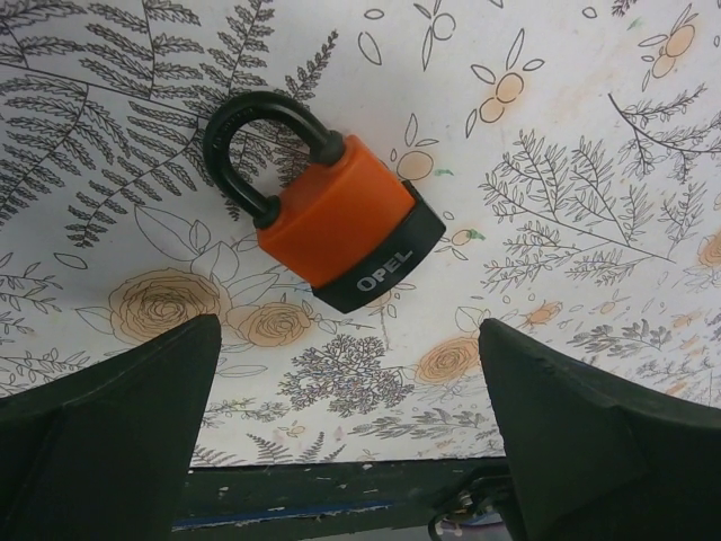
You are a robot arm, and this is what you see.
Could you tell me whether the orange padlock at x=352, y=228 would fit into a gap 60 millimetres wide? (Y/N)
Y
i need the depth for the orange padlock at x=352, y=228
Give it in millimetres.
Estimated at 127 millimetres.
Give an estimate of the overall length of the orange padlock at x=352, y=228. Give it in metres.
It measures roughly 0.071 metres.
